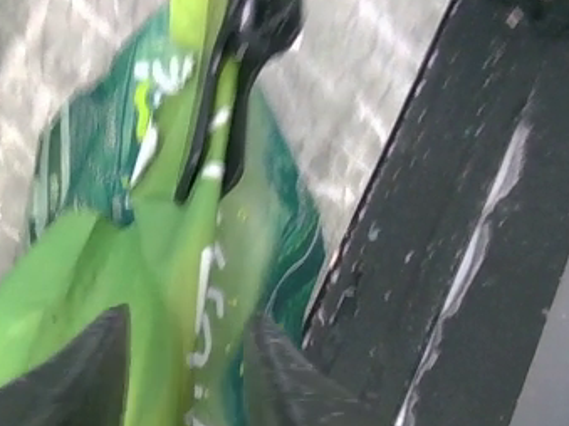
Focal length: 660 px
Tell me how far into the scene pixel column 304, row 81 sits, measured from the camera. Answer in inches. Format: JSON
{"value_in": 15.0}
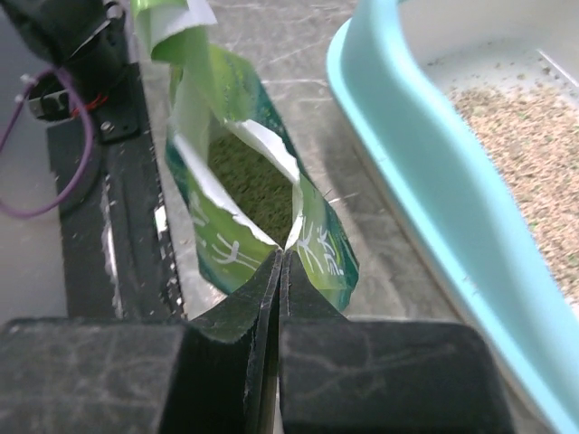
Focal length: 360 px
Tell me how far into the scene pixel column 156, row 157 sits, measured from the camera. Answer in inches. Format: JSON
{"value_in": 16.8}
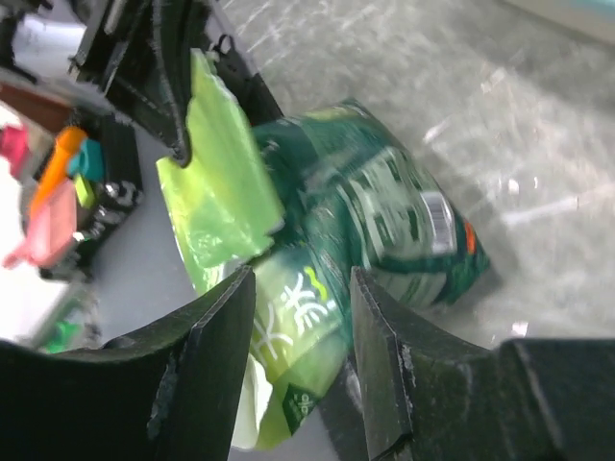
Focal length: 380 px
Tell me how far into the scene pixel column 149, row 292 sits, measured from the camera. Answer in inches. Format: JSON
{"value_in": 23.0}
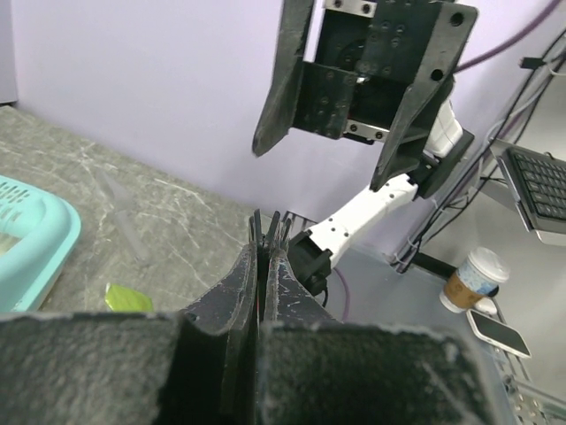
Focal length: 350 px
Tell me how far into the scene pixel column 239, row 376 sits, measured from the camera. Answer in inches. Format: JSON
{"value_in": 2.3}
